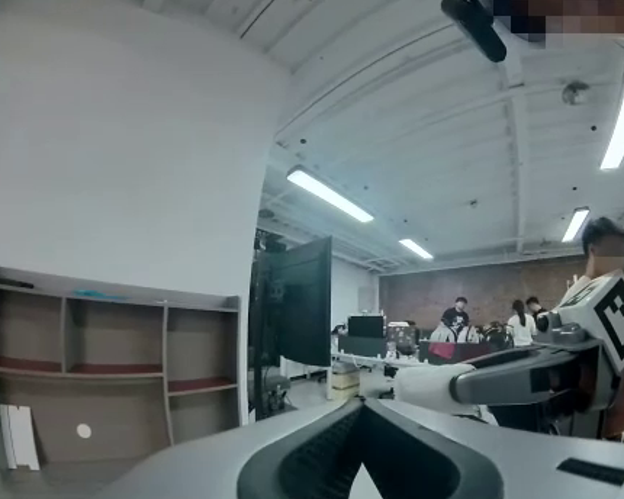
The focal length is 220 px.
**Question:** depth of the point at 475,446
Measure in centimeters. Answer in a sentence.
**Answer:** It's about 4 cm away.

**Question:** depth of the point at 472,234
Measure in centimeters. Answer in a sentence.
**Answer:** It's about 348 cm away.

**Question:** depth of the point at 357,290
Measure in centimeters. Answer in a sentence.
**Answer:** It's about 469 cm away.

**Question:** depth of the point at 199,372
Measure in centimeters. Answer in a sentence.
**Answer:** It's about 75 cm away.

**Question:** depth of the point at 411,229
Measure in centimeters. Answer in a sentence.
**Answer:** It's about 374 cm away.

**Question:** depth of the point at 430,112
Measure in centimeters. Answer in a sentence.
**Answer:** It's about 155 cm away.

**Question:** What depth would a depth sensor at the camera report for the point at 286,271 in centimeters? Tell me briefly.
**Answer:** 142 cm.

